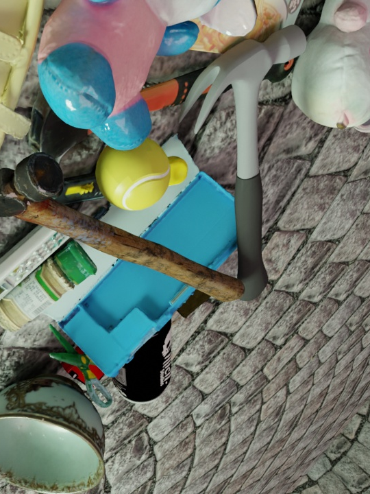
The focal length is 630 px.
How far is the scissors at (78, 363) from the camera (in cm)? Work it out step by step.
Edges: (51, 331), (111, 395)
Actual span parallel to the image plane ~ 10.3 cm
Span in pixels = sqrt((111 - 51)**2 + (395 - 331)**2) = 88 px
Distance from the camera = focal length * actual span / span in pixels = 630 * 10.3 / 88 = 73.7 cm
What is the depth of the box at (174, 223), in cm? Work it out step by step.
Edges: (216, 181), (69, 336)
Actual span parallel to the image plane ~ 23.2 cm
Span in pixels = sqrt((216 - 69)**2 + (336 - 181)**2) = 214 px
Distance from the camera = focal length * actual span / span in pixels = 630 * 23.2 / 214 = 68.3 cm
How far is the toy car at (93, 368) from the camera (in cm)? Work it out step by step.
Edges: (74, 346), (103, 377)
Actual span parallel to the image plane ~ 5.6 cm
Span in pixels = sqrt((103 - 74)**2 + (377 - 346)**2) = 42 px
Distance from the camera = focal length * actual span / span in pixels = 630 * 5.6 / 42 = 84.0 cm
